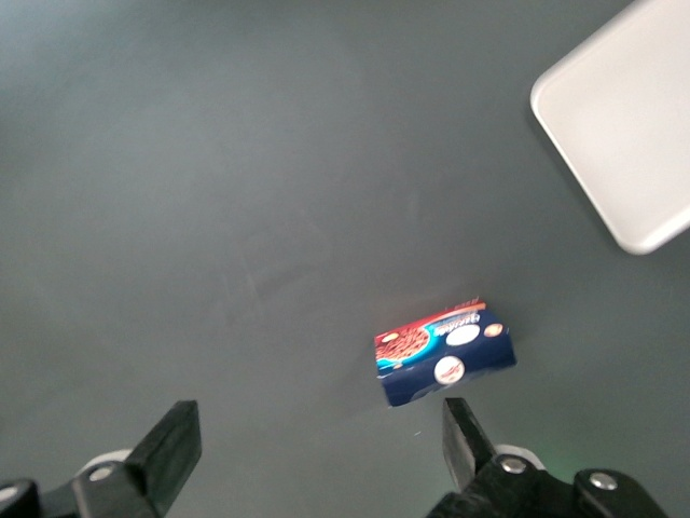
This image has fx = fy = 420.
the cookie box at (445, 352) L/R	right
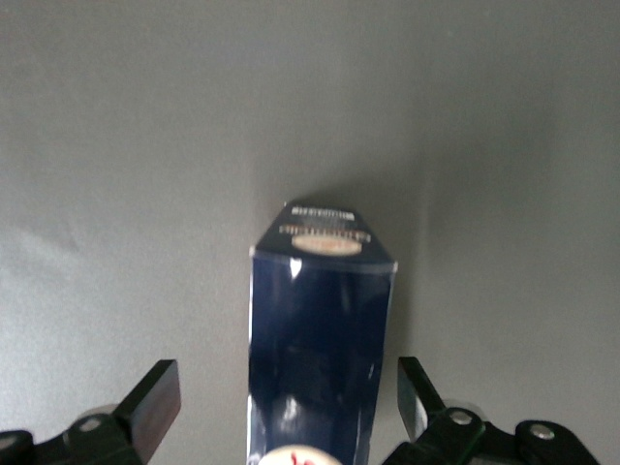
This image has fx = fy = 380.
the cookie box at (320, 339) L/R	right
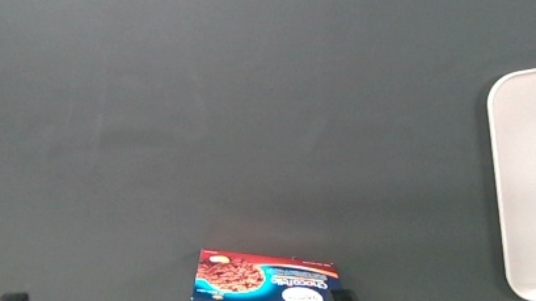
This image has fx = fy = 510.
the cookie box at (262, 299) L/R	right
